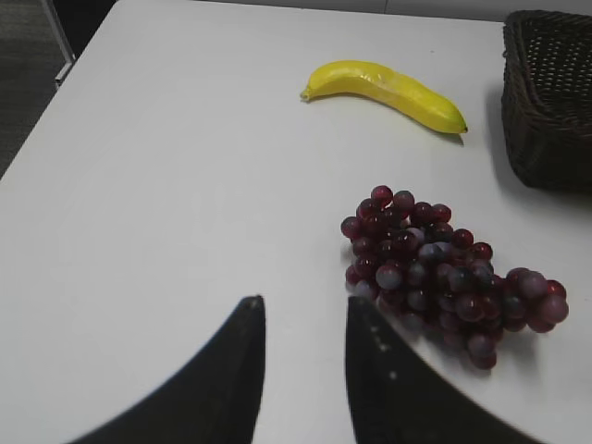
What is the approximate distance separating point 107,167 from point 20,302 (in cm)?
14.5

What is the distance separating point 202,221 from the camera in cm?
40.7

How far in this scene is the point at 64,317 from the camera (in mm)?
356

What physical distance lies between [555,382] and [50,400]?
35.2 cm

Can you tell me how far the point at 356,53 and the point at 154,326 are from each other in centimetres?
40.3

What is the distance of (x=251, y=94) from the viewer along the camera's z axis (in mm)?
517

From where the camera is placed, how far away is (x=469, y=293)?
0.294 metres

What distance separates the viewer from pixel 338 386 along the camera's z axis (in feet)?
1.052

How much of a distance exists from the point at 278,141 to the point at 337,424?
271 mm

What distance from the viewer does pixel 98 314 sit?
0.356 metres

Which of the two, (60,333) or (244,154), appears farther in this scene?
(244,154)

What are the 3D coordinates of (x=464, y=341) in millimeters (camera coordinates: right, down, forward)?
(114, 91, 311)

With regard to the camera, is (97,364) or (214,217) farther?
(214,217)

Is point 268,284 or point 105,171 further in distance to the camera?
point 105,171

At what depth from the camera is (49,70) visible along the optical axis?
1.772 metres

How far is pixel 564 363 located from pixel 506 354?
0.040 metres

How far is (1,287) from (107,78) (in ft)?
0.892

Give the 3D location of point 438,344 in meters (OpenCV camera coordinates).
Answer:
(0.104, 0.101, 0.335)

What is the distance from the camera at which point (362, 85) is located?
0.493 meters

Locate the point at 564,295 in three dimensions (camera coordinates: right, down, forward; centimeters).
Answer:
(17.3, 5.7, 29.6)

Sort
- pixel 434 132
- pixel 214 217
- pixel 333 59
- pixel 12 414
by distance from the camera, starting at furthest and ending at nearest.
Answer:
pixel 333 59 → pixel 434 132 → pixel 214 217 → pixel 12 414

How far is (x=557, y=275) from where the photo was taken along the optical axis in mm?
370

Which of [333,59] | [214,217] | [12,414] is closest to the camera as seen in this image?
[12,414]
